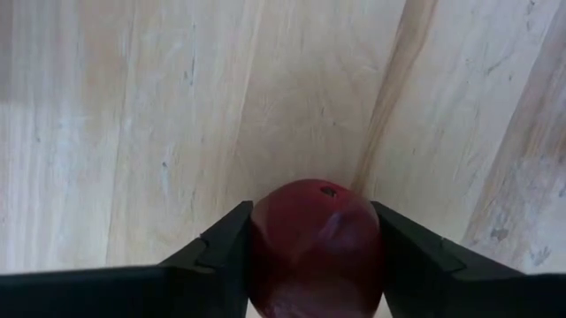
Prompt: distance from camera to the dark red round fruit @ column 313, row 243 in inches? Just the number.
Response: 2.9

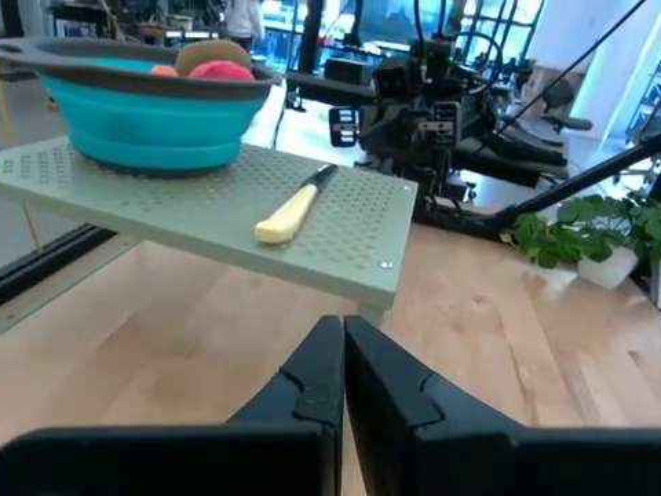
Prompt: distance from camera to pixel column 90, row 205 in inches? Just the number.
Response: 10.8

